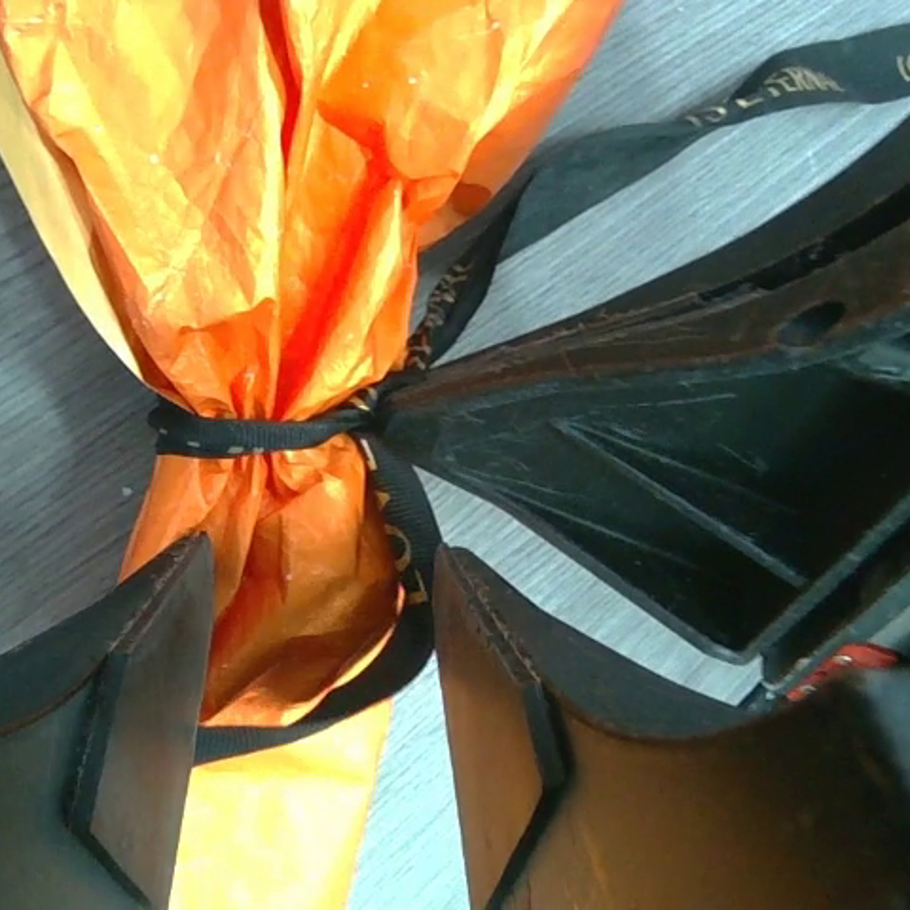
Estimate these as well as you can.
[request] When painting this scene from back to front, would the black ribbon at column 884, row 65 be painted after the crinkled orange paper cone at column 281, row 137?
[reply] No
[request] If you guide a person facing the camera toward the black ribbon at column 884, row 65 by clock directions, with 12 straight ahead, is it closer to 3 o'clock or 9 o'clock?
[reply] 9 o'clock
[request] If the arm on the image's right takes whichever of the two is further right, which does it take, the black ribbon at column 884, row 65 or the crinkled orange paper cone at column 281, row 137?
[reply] The black ribbon
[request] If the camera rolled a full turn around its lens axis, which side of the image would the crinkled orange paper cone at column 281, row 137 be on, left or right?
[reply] Left
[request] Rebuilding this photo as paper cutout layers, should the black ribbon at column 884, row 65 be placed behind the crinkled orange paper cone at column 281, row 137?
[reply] Yes
